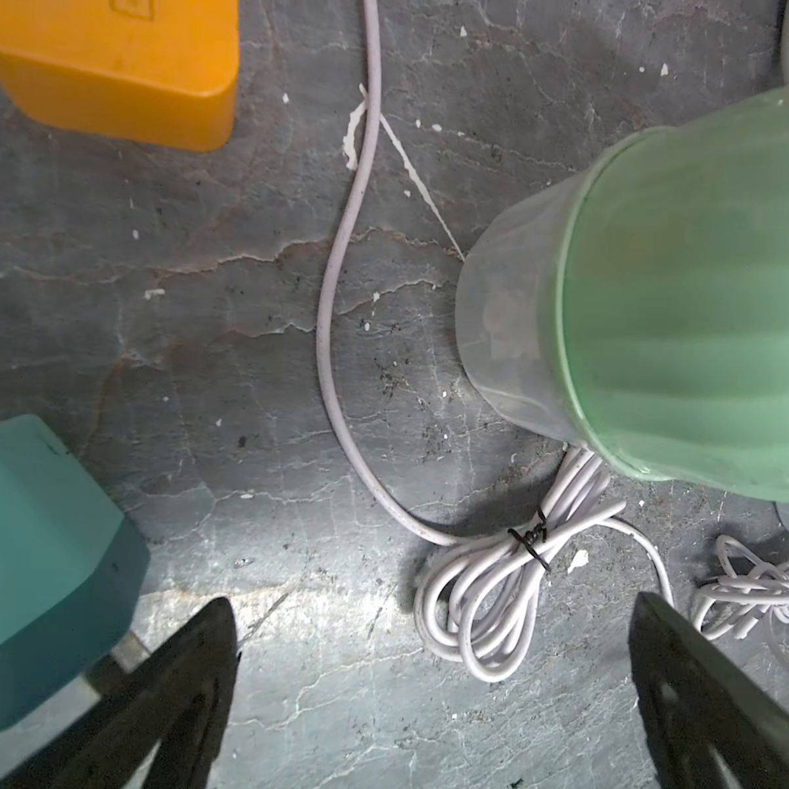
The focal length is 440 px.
Prompt: How far must you still advance to be level with the mint green grinder near (722,310)?
Response: 0.4 in

Prompt: Please check if the fingers are aligned to the mint green grinder near (722,310) within 1 in.
1: No
2: Yes
Response: 1

